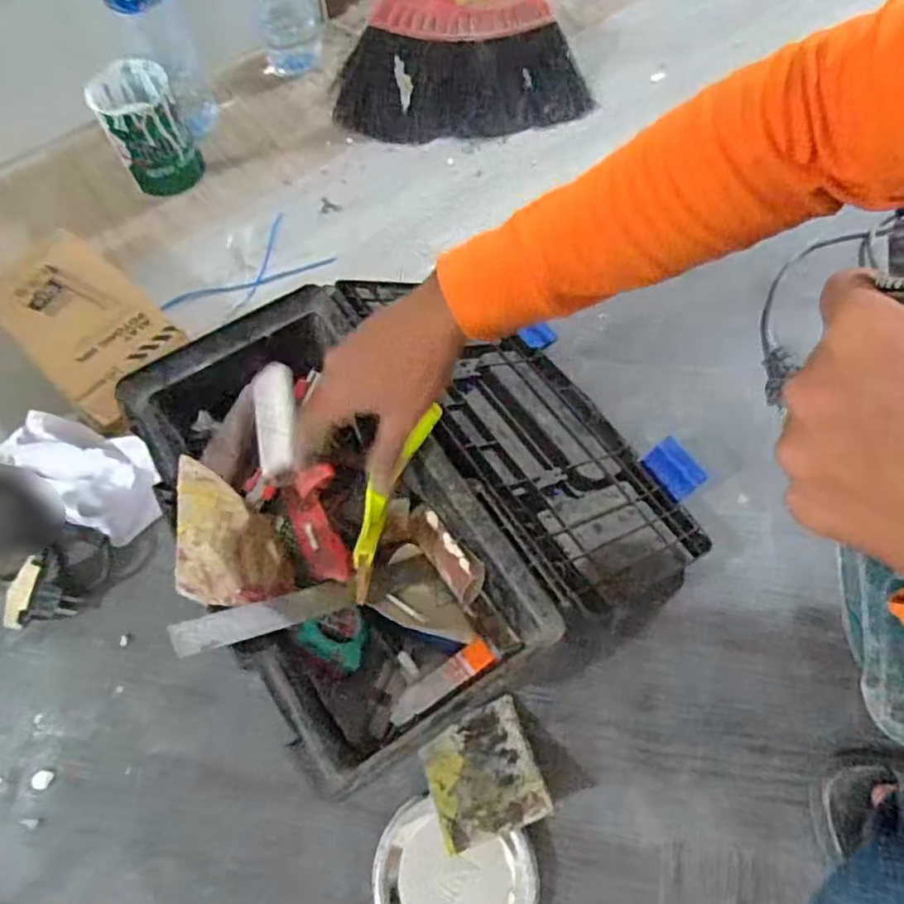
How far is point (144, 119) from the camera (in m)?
0.796
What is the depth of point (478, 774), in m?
0.537
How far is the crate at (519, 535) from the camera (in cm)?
59.9
